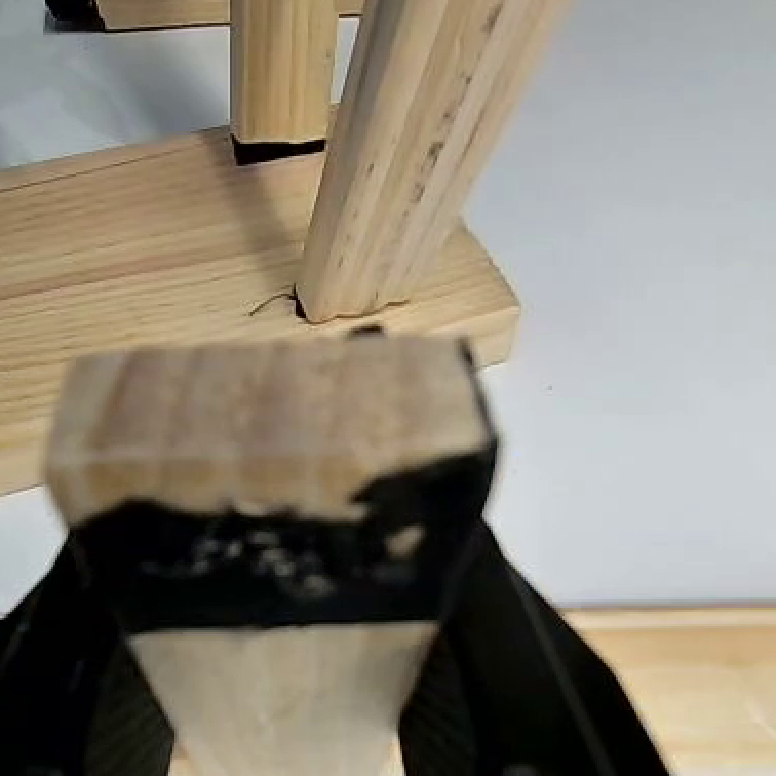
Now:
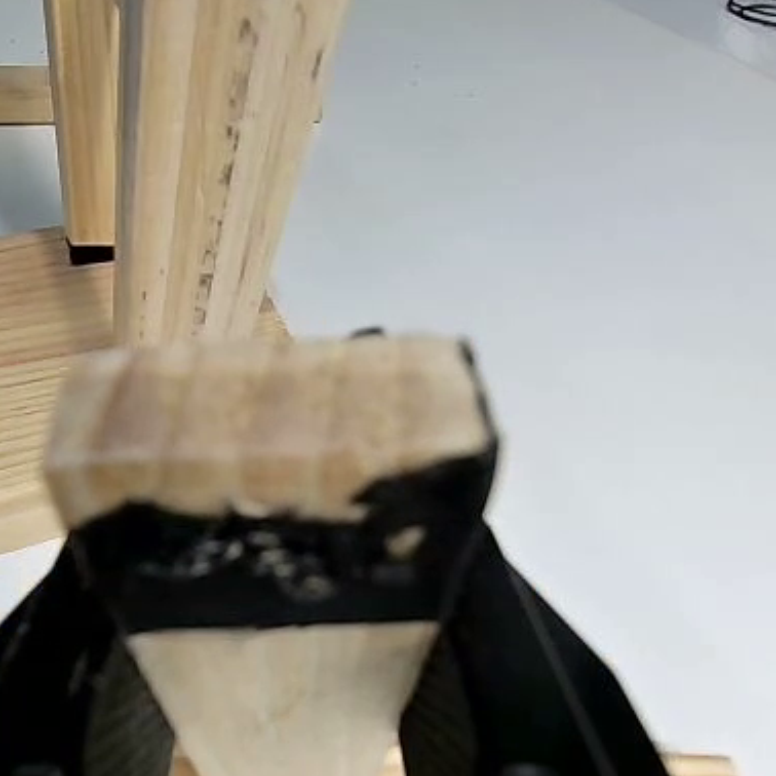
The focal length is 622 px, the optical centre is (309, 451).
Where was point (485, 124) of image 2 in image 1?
[649, 2]
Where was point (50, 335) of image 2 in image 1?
[225, 235]
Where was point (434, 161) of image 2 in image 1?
[594, 45]
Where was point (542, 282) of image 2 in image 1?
[727, 173]
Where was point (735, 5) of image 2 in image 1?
out of view
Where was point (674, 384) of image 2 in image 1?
out of view
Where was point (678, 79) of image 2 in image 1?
out of view
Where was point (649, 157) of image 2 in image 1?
out of view
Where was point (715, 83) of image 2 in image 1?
out of view
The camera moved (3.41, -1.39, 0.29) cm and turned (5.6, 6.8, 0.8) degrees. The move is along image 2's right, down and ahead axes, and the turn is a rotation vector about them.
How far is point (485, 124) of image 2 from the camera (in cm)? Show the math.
Match in image 1: (649, 2)
Lens distortion: small
With the camera's turn undone = (649, 2) rotated by (-5.6, -6.8, -0.8) degrees = (537, 105)
Shift in x = 537 - 485 = 52 px
Pixels from centre = 537 - 309 = 228 px
Depth = (focal length * move right - pixels from centre * move ahead) / shift = (622 * 3.41 - 228 * 0.29) / 52 = (2121.02 - 66.12) / 52 = 2054.9 / 52 = 39.5 cm
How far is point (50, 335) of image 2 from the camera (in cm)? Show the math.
Match in image 1: (225, 235)
Lens distortion: small
With the camera's turn undone = (225, 235) rotated by (-5.6, -6.8, -0.8) degrees = (149, 299)
Shift in x = 149 - 50 = 99 px
Pixels from centre = 149 - 309 = -160 px
Depth = (focal length * move right - pixels from centre * move ahead) / shift = (622 * 3.41 - (-160) * 0.29) / 99 = (2121.02 - (-46.4)) / 99 = 2167.42 / 99 = 21.9 cm
